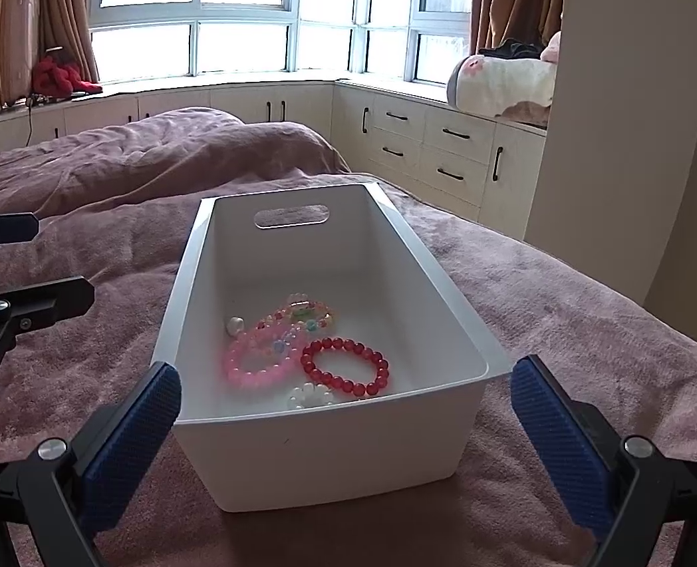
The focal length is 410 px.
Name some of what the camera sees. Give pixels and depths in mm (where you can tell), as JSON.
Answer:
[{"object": "multicolour bracelet", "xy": [306, 312]}, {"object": "white bead bracelet", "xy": [310, 397]}, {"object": "red bead bracelet", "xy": [346, 365]}, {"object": "loose pearl", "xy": [234, 325], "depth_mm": 366}, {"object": "pink bracelet", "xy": [257, 359]}, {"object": "white bin", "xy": [320, 440], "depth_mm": 186}]

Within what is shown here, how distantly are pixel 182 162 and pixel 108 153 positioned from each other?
38.3 centimetres

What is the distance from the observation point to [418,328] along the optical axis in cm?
29.4

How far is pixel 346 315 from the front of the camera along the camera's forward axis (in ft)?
1.30

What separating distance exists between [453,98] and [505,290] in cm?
126.2

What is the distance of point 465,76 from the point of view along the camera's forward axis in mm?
1351

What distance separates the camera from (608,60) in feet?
2.21

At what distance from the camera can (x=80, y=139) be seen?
0.98 meters

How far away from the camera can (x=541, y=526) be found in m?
0.20

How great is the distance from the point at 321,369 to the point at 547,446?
0.849 feet

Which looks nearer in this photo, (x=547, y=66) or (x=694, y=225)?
(x=694, y=225)

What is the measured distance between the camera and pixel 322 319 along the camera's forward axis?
38.6 cm

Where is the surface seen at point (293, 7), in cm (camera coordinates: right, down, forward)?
(-36.5, -180.3, 223.3)

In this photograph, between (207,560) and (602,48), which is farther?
(602,48)

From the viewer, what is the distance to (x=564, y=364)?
31.1 cm

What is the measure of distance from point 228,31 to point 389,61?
1.12m

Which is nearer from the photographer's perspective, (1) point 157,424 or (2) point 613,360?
(1) point 157,424

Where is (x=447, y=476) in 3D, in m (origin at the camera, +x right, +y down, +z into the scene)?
(0.062, 0.124, 0.236)
